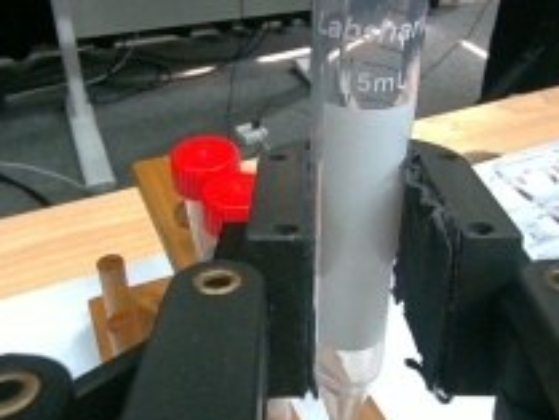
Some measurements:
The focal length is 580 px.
The front-to-back separation from point <528, 343> back to point <279, 54> is 2.0 m.
Relative to the camera, point <490, 14> sits at a depth of 2.4 m.
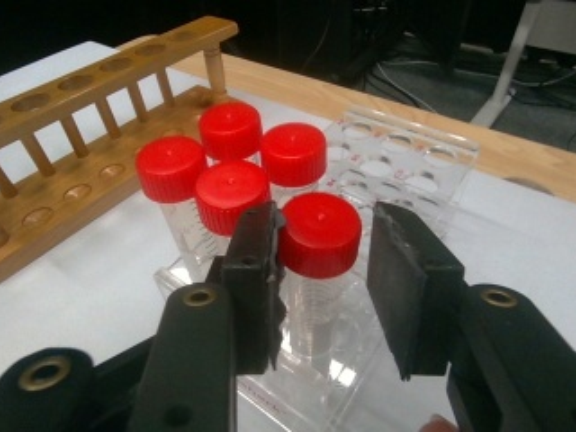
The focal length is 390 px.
The front-to-back separation from point <564, 224> back to point <314, 60> is 1.3 m.
Relative to the camera, point <395, 26> sits at a depth of 1.8 m.
